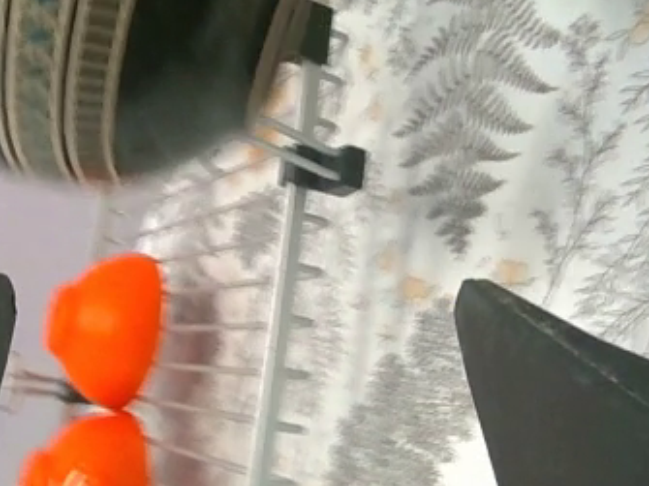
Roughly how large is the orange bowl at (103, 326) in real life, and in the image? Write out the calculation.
Actual size ≈ 9.6 cm
Edge pixels: (86, 397), (121, 256)
Apparent size = √((121 − 86)² + (397 − 256)²) = 145 px
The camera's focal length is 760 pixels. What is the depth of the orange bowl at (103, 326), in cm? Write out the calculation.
Depth = focal length × actual size / apparent size = 760 × 9.6 / 145 = 50.3 cm
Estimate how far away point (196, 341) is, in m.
0.555
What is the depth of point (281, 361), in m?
0.329
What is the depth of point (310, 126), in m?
0.353
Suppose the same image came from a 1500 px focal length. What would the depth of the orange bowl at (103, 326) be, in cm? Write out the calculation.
Depth = focal length × actual size / apparent size = 1500 × 9.6 / 145 = 99.3 cm
